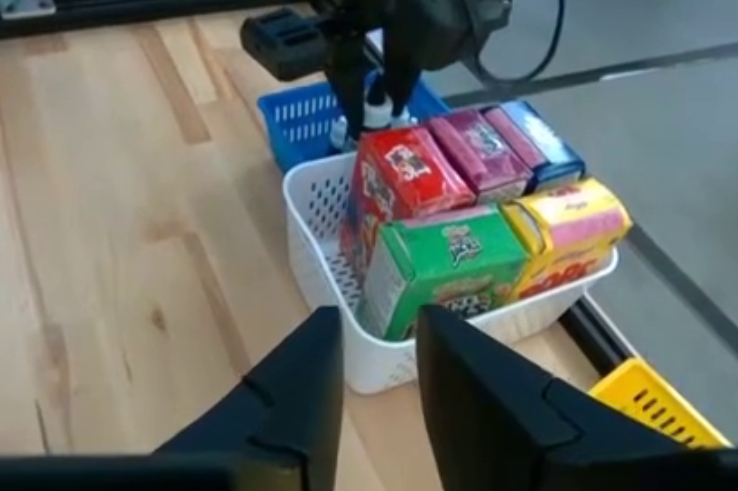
How far are you from the blue bin at pixel 300,111? Measure from the fingertips.

Roughly 0.419 m

